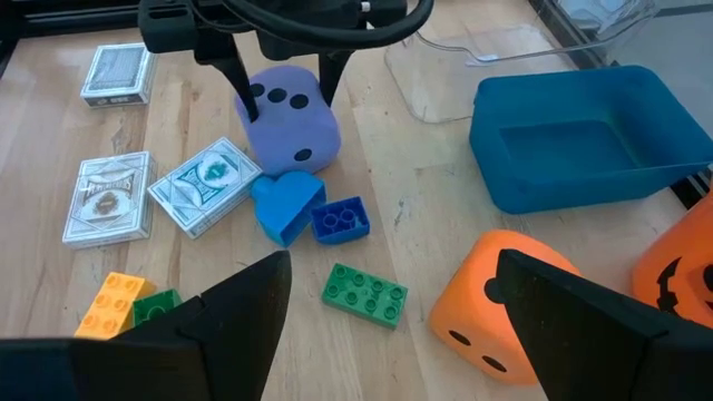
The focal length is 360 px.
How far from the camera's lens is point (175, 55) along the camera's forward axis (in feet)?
1.538

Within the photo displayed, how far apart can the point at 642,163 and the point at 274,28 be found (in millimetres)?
394

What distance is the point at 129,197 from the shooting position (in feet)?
1.093

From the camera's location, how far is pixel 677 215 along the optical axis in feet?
1.141

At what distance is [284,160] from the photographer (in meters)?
0.331

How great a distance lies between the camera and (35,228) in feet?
1.101

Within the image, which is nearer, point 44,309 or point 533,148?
point 44,309

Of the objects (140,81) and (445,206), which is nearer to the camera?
(445,206)

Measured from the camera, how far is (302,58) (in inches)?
18.32

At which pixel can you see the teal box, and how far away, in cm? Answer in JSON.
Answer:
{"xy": [579, 134], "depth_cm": 40.0}

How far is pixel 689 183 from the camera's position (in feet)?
1.162

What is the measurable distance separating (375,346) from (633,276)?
0.743 ft

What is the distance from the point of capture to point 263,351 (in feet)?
0.273

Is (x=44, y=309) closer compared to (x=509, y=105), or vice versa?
(x=44, y=309)

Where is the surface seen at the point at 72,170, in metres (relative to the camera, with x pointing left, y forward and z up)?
(0.298, 0.370, 0.034)

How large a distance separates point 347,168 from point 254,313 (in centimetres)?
30.2

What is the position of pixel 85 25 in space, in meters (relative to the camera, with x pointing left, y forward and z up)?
(0.373, 0.485, 0.244)

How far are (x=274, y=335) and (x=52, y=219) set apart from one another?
0.370m
